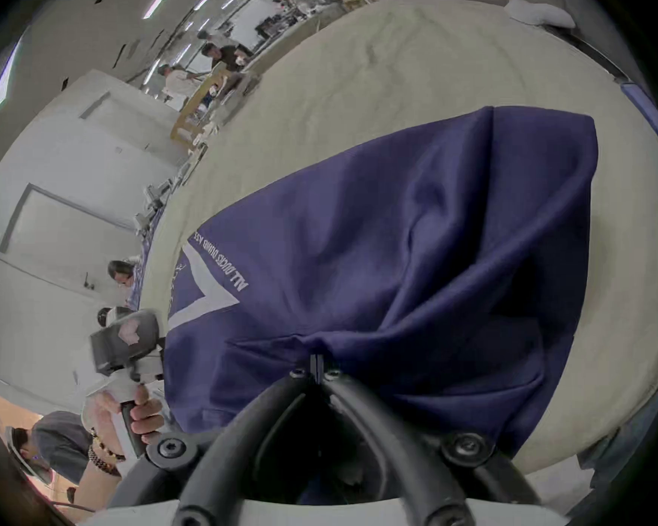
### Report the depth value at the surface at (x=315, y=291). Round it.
5 inches

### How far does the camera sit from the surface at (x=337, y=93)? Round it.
8 inches

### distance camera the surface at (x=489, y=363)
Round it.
3 inches

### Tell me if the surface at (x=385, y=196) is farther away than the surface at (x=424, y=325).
yep

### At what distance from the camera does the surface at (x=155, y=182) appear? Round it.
80 inches

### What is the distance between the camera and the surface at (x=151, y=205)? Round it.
38 inches

